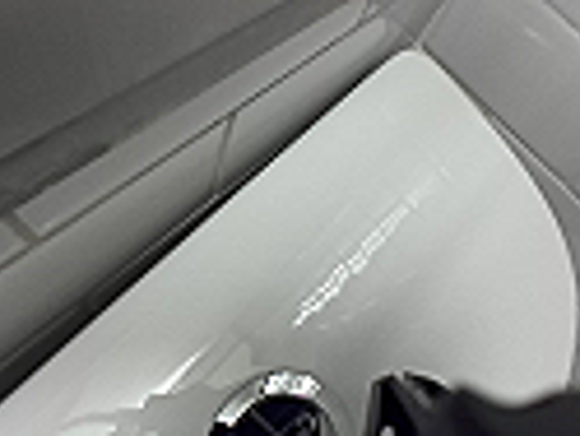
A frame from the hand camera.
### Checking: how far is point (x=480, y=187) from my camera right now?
24.1 cm, roughly.

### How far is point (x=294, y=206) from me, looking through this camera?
The depth is 21.7 cm.

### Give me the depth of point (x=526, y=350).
The camera is 21.1 cm from point (x=526, y=350).

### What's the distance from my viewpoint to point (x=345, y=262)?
Roughly 20.8 cm.

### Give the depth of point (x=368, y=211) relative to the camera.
Depth: 22.1 cm.

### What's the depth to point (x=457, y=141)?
25.3 cm or so.

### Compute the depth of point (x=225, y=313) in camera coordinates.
About 19.0 cm.

